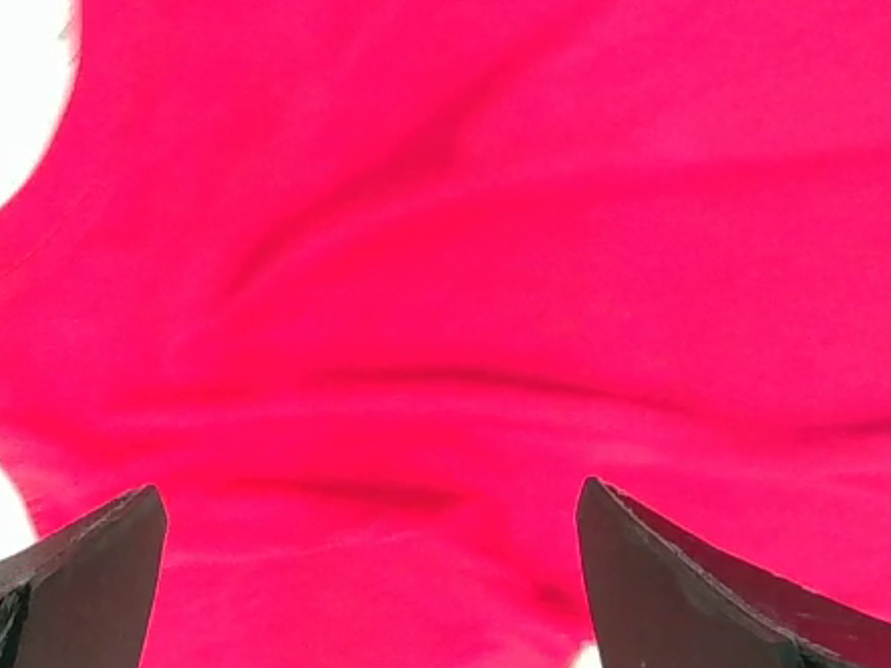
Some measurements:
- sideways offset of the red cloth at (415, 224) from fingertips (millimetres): 17 to the right
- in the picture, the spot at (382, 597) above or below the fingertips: below
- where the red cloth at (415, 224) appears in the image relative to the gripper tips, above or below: above
